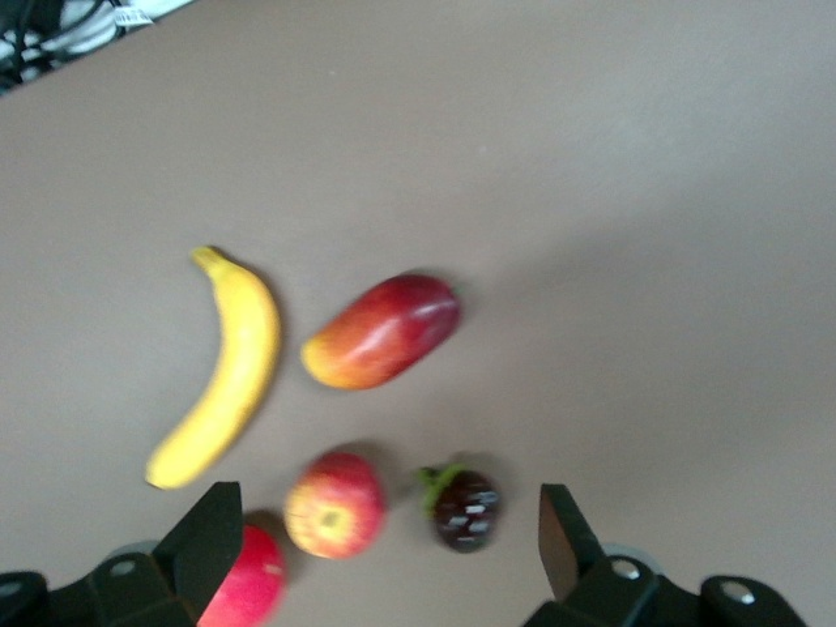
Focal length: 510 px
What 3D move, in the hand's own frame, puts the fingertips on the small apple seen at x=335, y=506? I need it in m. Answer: left: 0.052; down: 0.088; forward: 0.188
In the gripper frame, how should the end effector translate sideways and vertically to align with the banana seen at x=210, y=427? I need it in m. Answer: left: 0.150; down: 0.039
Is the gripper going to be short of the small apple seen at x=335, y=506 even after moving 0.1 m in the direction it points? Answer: Yes
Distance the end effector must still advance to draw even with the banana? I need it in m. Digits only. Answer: 0.216
